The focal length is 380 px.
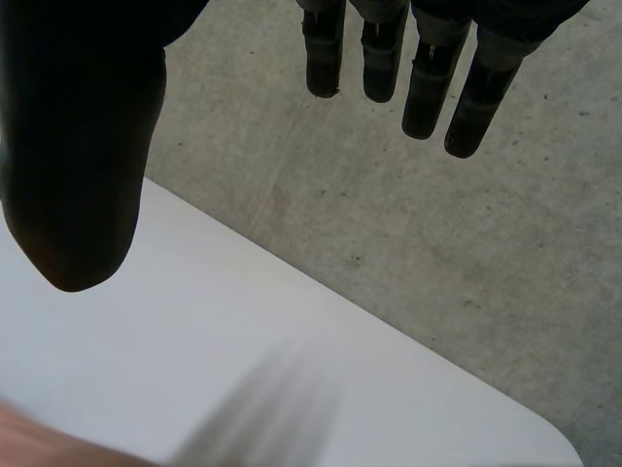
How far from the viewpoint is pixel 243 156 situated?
735 millimetres

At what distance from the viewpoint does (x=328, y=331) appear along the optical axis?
1.918 ft

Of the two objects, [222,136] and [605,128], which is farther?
[222,136]

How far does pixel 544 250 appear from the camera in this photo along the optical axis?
604 millimetres

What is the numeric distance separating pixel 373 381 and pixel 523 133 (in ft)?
1.430

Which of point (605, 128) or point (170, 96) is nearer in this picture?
point (605, 128)

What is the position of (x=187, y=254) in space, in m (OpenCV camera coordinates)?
(-0.189, 0.038, 0.600)

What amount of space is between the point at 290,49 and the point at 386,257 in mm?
407

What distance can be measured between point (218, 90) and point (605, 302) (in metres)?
0.751

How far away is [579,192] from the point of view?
57.6 centimetres

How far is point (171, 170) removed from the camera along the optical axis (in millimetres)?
789

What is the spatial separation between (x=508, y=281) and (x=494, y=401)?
19.5 centimetres

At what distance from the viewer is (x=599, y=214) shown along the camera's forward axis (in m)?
0.573

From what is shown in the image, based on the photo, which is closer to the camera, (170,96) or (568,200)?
(568,200)

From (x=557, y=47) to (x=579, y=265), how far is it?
330 mm

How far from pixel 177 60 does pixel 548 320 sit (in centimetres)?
81.6

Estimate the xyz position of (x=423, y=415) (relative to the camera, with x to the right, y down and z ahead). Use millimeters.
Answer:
(151, 243, 498)

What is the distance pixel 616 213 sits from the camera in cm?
56.6

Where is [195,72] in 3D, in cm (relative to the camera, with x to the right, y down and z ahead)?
(-21.7, -30.6, 73.9)

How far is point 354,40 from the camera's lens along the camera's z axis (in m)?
0.641

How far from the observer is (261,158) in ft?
2.377
